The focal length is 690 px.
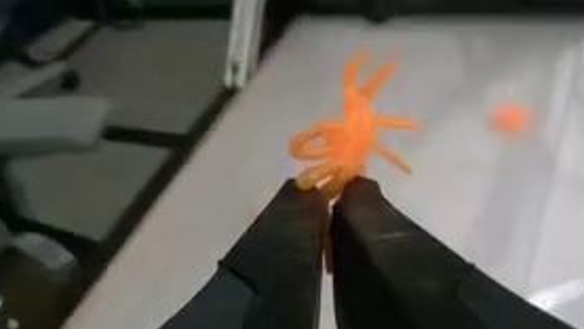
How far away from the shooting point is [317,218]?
0.092 m

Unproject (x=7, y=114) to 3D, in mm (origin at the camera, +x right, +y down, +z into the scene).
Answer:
(-362, -63, 858)

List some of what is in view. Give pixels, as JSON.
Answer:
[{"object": "orange spider", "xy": [355, 138]}]

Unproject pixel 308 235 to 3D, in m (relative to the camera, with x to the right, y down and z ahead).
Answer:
(0.002, 0.008, 0.085)

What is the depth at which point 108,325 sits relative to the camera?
0.414 metres

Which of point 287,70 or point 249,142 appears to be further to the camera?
point 287,70

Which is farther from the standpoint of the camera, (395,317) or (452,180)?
(452,180)

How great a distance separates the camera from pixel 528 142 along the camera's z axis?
45.2 centimetres

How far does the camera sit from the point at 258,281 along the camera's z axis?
0.073m

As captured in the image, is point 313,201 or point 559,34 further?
point 559,34

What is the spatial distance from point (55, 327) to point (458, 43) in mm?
372

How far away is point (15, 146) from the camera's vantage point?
0.815 metres

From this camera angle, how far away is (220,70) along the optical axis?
0.630m

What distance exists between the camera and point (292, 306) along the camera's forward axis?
0.068m

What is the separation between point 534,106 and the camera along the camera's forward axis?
0.478 meters

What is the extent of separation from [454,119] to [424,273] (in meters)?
0.427
